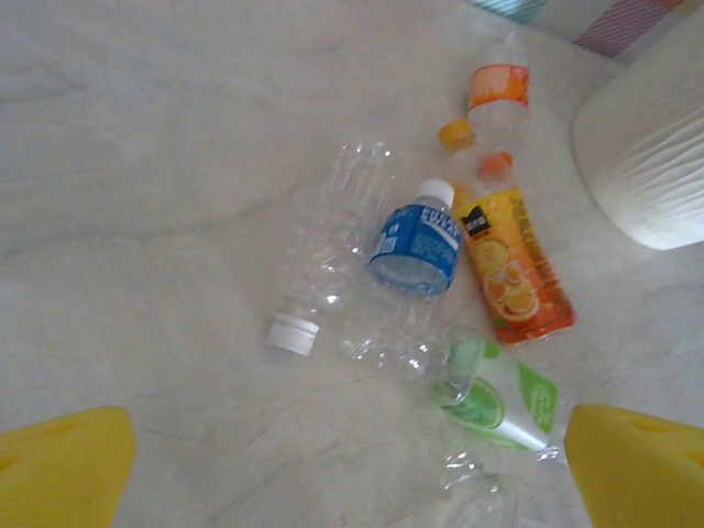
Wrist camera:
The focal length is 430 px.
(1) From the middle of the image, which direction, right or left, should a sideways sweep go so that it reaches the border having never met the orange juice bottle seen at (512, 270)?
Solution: left
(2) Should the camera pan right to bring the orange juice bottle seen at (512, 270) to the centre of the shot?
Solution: yes
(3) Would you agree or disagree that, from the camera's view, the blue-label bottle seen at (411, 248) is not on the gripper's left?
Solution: agree
